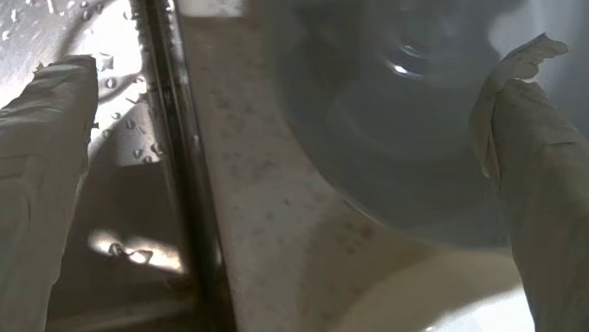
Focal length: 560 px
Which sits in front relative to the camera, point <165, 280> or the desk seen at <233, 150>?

The desk seen at <233, 150>.

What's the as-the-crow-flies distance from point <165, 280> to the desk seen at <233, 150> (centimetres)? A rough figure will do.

Around 25 centimetres.

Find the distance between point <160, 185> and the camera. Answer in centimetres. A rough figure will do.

Around 39 centimetres.

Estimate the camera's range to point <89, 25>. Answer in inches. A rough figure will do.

Around 14 inches.

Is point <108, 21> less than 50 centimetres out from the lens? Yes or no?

Yes.

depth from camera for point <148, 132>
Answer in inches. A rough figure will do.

Around 15 inches.

